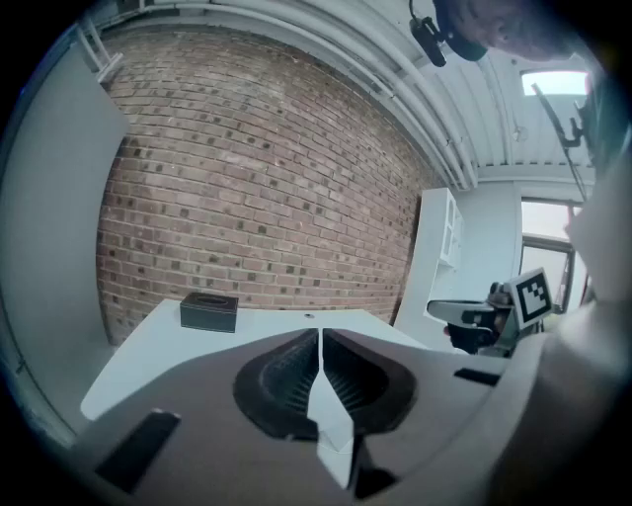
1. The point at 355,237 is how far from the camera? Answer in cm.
96.5 centimetres.
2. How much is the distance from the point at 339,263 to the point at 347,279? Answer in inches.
5.4 inches.
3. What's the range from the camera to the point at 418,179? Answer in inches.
50.1 inches.
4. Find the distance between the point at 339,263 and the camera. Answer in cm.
93.3 centimetres.
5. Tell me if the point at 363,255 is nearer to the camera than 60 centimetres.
No.
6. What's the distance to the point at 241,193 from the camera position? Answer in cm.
62.0 centimetres.
